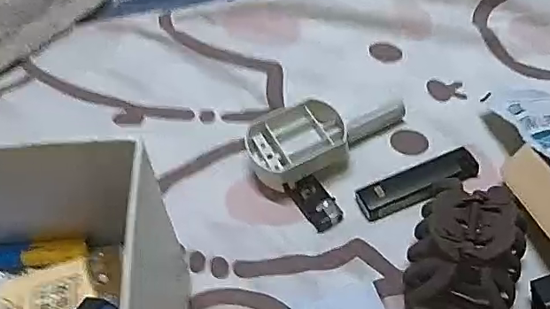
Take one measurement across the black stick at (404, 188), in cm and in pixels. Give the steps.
True size ≈ 8.0 cm
Edges: (359, 208), (476, 159)
Size in the image = √((476 - 359)² + (208 - 159)²) = 127 px
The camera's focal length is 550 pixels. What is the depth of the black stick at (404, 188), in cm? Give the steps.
Distance from the camera = focal length × true size / size in the image = 550 × 8.0 / 127 = 34.6 cm
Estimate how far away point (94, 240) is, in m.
0.28
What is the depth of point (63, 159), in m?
0.23
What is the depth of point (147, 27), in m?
0.44
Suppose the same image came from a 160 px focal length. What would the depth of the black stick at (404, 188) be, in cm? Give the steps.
Distance from the camera = focal length × true size / size in the image = 160 × 8.0 / 127 = 10.1 cm
